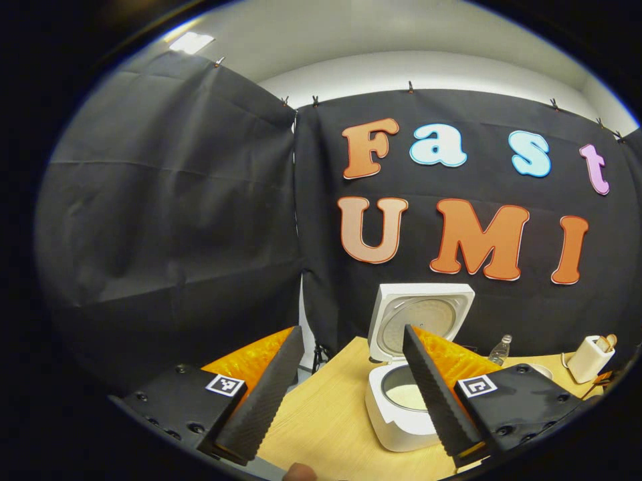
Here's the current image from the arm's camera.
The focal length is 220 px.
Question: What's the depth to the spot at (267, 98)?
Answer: Approx. 88.5 centimeters

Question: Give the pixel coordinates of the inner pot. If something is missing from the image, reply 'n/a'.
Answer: (404, 395)

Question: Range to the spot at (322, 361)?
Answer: Approx. 110.5 centimeters

